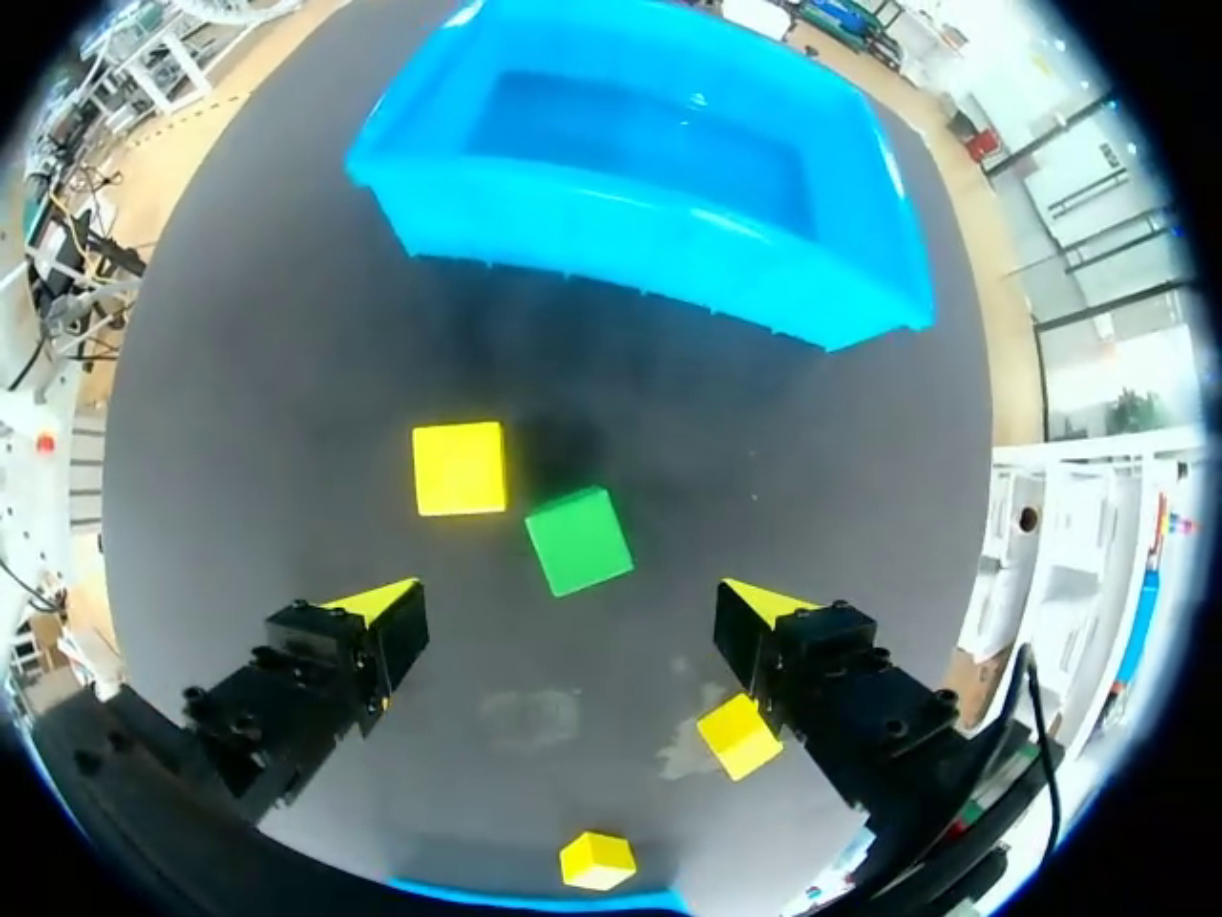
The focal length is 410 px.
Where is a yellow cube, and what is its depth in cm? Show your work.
Position in the image: (461, 457)
Edges: (456, 424), (462, 513)
Apparent size = √((462 − 456)² + (513 − 424)²) = 89 px
True size ≈ 2.9 cm
Depth = focal length × true size / apparent size = 410 × 2.9 / 89 = 13.4 cm
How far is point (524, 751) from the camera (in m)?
0.148
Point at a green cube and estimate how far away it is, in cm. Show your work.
Position in the image: (579, 543)
Edges: (539, 555), (619, 525)
Apparent size = √((619 − 539)² + (555 − 525)²) = 85 px
True size ≈ 2.8 cm
Depth = focal length × true size / apparent size = 410 × 2.8 / 85 = 13.5 cm
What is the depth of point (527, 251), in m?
0.146
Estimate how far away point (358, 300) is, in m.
0.154
